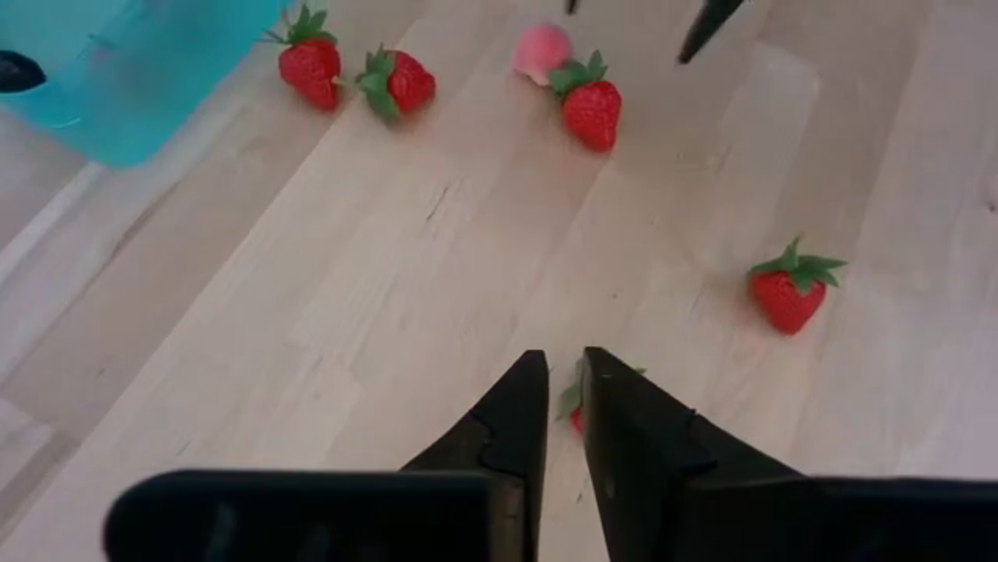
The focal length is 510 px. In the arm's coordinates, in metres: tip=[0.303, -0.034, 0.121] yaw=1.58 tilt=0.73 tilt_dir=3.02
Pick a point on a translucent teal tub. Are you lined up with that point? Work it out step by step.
Translucent teal tub: at (133, 55)
Going straight down, the gripper lands at: (494, 432)
Offset right in the picture ≈ -0.170 m
Offset up in the picture ≈ 0.158 m
Picture right, in the arm's axes = (cos(yaw), sin(yaw)) = (cos(1.58), sin(1.58)) = (-0.009, 1.000)
Picture up, in the arm's axes = (-sin(yaw), cos(yaw)) = (-1.000, -0.009)
Move = offset right * picture right + offset up * picture up = -0.170 * (-0.009, 1.000) + 0.158 * (-1.000, -0.009) = (-0.156, -0.171) m
Goal = tip + move = (0.303, -0.034) + (-0.156, -0.171) = (0.147, -0.205) m
Length of the move = sqrt((-0.156)^2 + (-0.171)^2) = 0.231 m
Lined up (within 0.02 m)? 0.231 >= 0.02, so no
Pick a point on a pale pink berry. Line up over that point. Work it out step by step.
Pale pink berry: at (541, 55)
Going straight down, the gripper lands at: (494, 432)
Offset right in the picture ≈ 0.023 m
Offset up in the picture ≈ 0.199 m
Picture right, in the arm's axes = (cos(yaw), sin(yaw)) = (cos(1.58), sin(1.58)) = (-0.009, 1.000)
Picture up, in the arm's axes = (-sin(yaw), cos(yaw)) = (-1.000, -0.009)
Move = offset right * picture right + offset up * picture up = 0.023 * (-0.009, 1.000) + 0.199 * (-1.000, -0.009) = (-0.199, 0.021) m
Goal = tip + move = (0.303, -0.034) + (-0.199, 0.021) = (0.104, -0.013) m
Length of the move = sqrt((-0.199)^2 + 0.021^2) = 0.200 m
Lined up to begin with (within 0.02 m)? 0.200 >= 0.02, so no
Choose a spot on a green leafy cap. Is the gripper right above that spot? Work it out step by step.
Green leafy cap: at (573, 75)
Going straight down, the gripper lands at: (494, 432)
Offset right in the picture ≈ 0.039 m
Offset up in the picture ≈ 0.185 m
Picture right, in the arm's axes = (cos(yaw), sin(yaw)) = (cos(1.58), sin(1.58)) = (-0.009, 1.000)
Picture up, in the arm's axes = (-sin(yaw), cos(yaw)) = (-1.000, -0.009)
Move = offset right * picture right + offset up * picture up = 0.039 * (-0.009, 1.000) + 0.185 * (-1.000, -0.009) = (-0.185, 0.037) m
Goal = tip + move = (0.303, -0.034) + (-0.185, 0.037) = (0.118, 0.003) m
Length of the move = sqrt((-0.185)^2 + 0.037^2) = 0.189 m
Lined up (within 0.02 m)? 0.189 >= 0.02, so no
